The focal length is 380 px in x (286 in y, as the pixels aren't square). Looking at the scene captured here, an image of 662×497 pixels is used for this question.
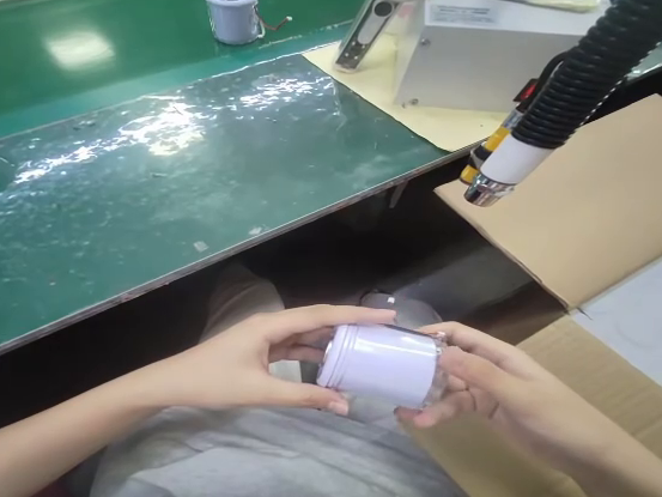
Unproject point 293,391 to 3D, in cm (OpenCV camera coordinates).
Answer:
(-2.2, 10.6, 20.7)

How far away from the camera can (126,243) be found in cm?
28.6

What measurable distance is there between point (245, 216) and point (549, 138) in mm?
216

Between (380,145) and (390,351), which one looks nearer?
(390,351)

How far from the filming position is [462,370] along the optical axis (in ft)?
0.674

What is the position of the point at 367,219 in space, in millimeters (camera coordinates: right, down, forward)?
(92, -104, 1041)

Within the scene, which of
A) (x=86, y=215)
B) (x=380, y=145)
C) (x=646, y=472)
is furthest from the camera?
(x=380, y=145)

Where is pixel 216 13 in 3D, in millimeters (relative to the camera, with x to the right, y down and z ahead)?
(-133, -359, 420)

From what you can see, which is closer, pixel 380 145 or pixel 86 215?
pixel 86 215

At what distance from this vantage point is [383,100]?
40.7 cm

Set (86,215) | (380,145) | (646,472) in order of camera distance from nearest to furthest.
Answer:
(646,472), (86,215), (380,145)

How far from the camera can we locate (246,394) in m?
0.202

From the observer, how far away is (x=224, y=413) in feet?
1.311

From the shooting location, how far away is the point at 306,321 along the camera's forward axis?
0.218 metres

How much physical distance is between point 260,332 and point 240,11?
1.540ft

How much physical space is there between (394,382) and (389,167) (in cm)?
25.1

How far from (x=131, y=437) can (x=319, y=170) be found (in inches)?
15.33

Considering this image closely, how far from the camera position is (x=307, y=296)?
3.595 feet

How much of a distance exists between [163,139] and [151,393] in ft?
0.959

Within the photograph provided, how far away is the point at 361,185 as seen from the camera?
0.348 metres

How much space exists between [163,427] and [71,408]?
19.5 cm

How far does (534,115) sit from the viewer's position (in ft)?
0.680

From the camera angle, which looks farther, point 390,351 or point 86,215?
point 86,215
